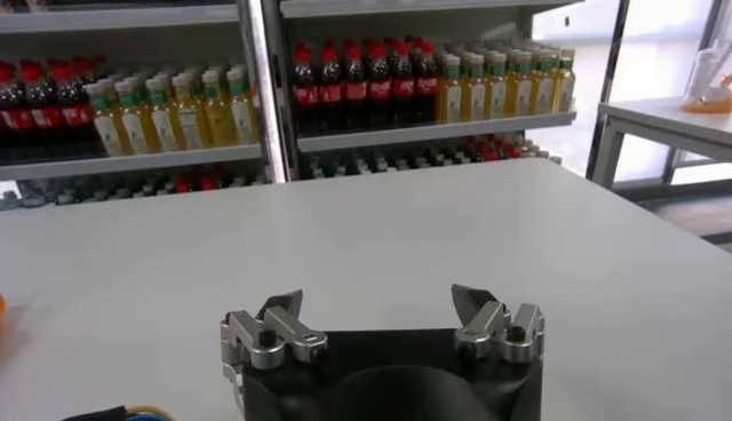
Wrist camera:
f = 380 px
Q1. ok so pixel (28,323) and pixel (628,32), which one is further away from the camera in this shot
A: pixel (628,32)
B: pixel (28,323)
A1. A

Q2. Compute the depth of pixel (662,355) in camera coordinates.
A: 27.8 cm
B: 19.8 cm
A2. A

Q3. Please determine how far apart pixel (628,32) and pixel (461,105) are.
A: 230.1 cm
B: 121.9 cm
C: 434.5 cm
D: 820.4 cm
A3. B

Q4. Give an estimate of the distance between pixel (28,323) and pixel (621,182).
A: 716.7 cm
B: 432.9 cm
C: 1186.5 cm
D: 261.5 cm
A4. D

